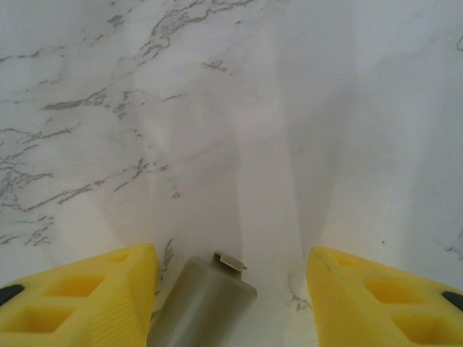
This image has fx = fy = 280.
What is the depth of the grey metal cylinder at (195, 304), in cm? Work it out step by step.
True span ≈ 2.2 cm
Opposite edges: (170, 290), (234, 327)
Apparent span = sqrt((234 - 170)^2 + (327 - 290)^2) = 74 px
Distance = focal length * true span / apparent span = 280 * 2.2 / 74 = 8.3 cm
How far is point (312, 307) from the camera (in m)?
0.09
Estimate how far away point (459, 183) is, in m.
0.10
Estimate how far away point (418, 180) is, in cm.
9.5
